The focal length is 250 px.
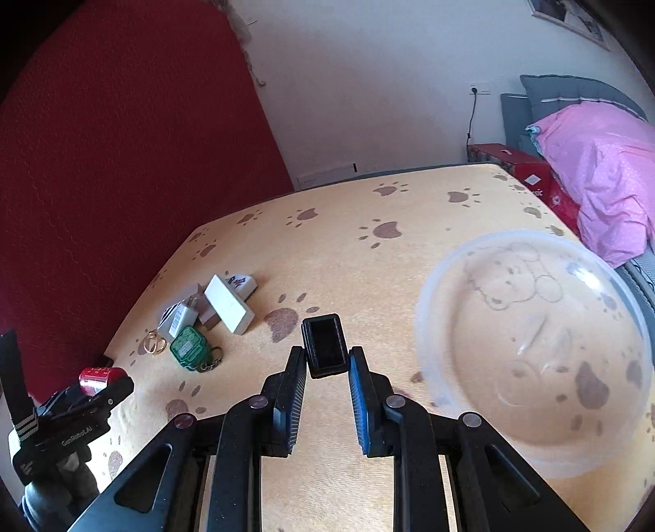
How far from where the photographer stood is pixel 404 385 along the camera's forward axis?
0.170 metres

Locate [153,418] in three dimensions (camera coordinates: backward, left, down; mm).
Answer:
(-201, 193, 142)

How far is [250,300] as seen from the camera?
0.982 feet

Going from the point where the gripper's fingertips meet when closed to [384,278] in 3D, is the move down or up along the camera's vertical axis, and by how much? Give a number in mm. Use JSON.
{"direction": "up", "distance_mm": 48}

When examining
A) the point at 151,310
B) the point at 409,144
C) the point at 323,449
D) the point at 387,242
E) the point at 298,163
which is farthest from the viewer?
the point at 298,163

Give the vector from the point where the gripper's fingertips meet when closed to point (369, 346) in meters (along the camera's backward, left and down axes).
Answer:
(-0.075, -0.032, 0.011)

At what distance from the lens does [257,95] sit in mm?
1217

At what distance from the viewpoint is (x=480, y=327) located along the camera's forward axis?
0.181 m

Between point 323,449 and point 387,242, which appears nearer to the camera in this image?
point 323,449

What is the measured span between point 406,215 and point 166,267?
0.510 metres

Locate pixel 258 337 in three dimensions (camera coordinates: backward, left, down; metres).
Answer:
(-0.249, 0.072, 0.049)

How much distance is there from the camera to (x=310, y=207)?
1.468 ft

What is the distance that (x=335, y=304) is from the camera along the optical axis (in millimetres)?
252

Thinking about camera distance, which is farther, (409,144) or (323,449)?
(409,144)

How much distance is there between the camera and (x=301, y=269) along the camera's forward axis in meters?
0.313

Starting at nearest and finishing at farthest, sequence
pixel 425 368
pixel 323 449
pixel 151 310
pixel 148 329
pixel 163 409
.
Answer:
pixel 323 449, pixel 425 368, pixel 163 409, pixel 148 329, pixel 151 310

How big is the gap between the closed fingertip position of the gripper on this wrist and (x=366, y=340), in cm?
8.6

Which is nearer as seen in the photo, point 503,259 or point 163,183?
point 503,259

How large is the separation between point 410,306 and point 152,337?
0.359m

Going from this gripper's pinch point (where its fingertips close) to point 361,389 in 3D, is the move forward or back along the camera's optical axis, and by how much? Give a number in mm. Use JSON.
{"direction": "back", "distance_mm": 44}

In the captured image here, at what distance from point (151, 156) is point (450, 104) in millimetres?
1586

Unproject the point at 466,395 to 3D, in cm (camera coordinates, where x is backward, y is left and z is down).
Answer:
(-14.7, -9.6, 7.4)

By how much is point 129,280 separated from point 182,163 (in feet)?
1.395

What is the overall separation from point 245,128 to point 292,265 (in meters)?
1.124

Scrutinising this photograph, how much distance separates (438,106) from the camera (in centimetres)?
114.6

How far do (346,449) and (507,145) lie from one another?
6.172 ft

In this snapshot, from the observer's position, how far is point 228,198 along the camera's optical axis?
86.0 centimetres
